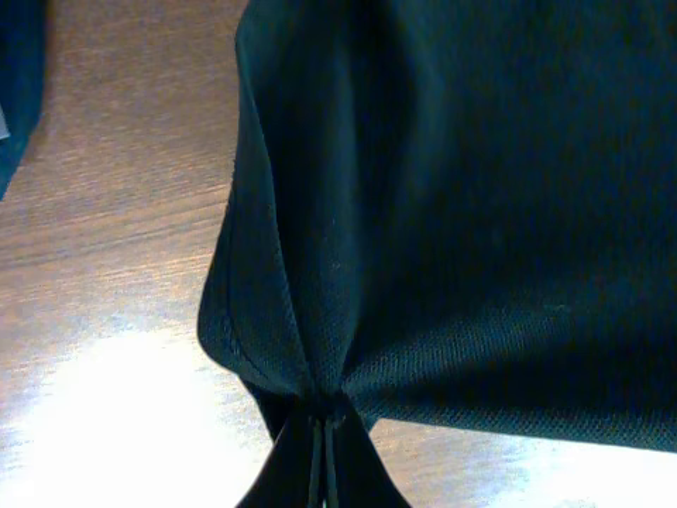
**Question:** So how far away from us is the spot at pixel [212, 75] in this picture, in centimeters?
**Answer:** Roughly 24.8 centimeters

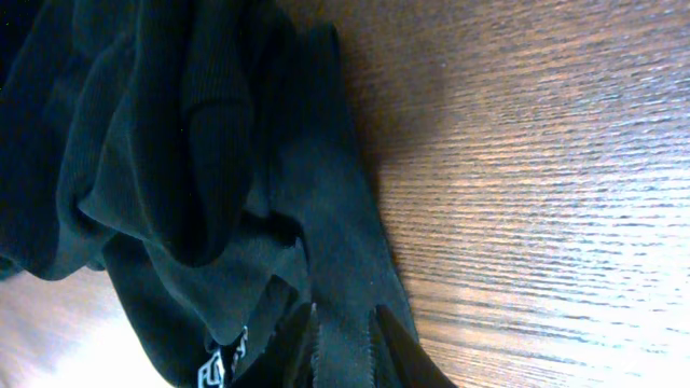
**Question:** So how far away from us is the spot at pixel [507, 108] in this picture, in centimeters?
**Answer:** Roughly 9.9 centimeters

